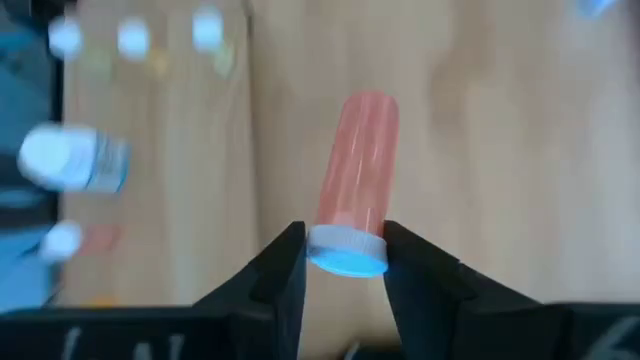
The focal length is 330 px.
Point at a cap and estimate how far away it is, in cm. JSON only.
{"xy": [61, 244], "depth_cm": 26.3}
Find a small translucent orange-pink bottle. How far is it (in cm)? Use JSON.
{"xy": [347, 245], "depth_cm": 9.2}
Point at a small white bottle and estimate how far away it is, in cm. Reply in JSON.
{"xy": [72, 159], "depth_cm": 25.5}
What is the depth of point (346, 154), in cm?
11.0
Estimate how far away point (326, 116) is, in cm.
38.5
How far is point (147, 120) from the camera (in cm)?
34.5
